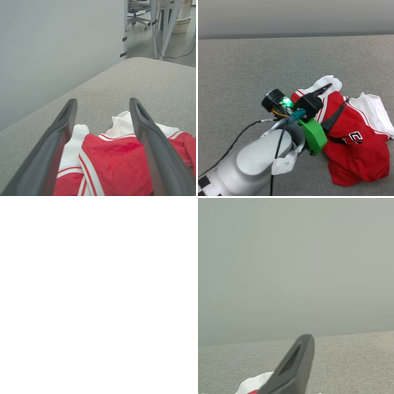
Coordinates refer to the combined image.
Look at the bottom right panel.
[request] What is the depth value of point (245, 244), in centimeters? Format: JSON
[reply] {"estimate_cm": 69.1}
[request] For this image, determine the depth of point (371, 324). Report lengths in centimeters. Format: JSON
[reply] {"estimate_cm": 65.2}
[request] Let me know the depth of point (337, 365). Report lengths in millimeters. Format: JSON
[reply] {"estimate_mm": 364}
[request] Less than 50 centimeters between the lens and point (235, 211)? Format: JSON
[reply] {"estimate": false}
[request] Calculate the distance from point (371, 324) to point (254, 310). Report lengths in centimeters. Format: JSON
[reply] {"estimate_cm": 34.6}
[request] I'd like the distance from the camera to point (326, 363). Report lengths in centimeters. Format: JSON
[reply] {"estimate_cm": 37.6}
